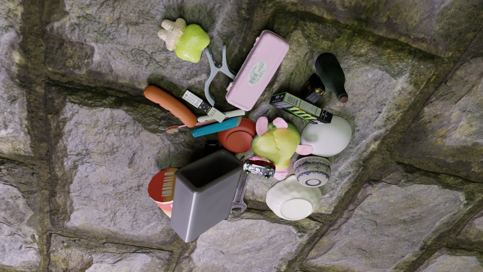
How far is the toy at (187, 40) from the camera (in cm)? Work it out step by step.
Opposite edges: (161, 23), (207, 46)
Real span across the line of sight ≈ 11.8 cm
Apparent span = √((207 - 161)² + (46 - 23)²) = 51 px
Focal length ≈ 350 px
Distance = focal length × real span / apparent span = 350 × 11.8 / 51 = 81.0 cm
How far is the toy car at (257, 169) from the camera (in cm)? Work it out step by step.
Opposite edges: (243, 164), (275, 171)
Real span across the line of sight ≈ 9.0 cm
Apparent span = √((275 - 243)² + (171 - 164)²) = 33 px
Distance = focal length × real span / apparent span = 350 × 9.0 / 33 = 95.5 cm
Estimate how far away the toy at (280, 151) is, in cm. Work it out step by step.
Opposite edges: (259, 118), (309, 154)
Real span across the line of sight ≈ 17.7 cm
Apparent span = √((309 - 259)² + (154 - 118)²) = 62 px
Distance = focal length × real span / apparent span = 350 × 17.7 / 62 = 99.9 cm
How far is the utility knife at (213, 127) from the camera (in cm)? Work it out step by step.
Opposite edges: (192, 134), (241, 120)
Real span across the line of sight ≈ 14.3 cm
Apparent span = √((241 - 192)² + (134 - 120)²) = 51 px
Distance = focal length × real span / apparent span = 350 × 14.3 / 51 = 98.1 cm
